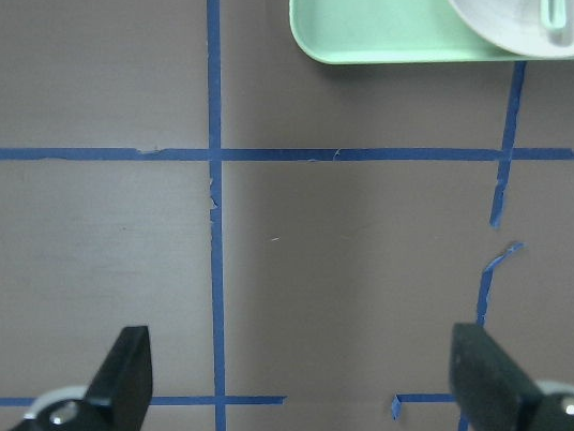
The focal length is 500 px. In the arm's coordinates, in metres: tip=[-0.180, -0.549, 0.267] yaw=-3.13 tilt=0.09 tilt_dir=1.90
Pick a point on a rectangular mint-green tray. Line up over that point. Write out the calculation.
Rectangular mint-green tray: at (358, 10)
Going straight down, the gripper lands at: (275, 169)
Offset right in the image ~ 0.064 m
Offset up in the image ~ 0.121 m
Image right, in the arm's axes = (cos(yaw), sin(yaw)) = (cos(-3.13), sin(-3.13)) = (-1.000, -0.012)
Image up, in the arm's axes = (-sin(yaw), cos(yaw)) = (0.012, -1.000)
Move = offset right * image right + offset up * image up = 0.064 * (-1.000, -0.012) + 0.121 * (0.012, -1.000) = (-0.063, -0.122) m
Goal = tip + move = (-0.180, -0.549) + (-0.063, -0.122) = (-0.243, -0.671) m
Length of the move = sqrt((-0.063)**2 + (-0.122)**2) = 0.137 m
Lined up already (within 0.02 m)? 0.137 >= 0.02, so no
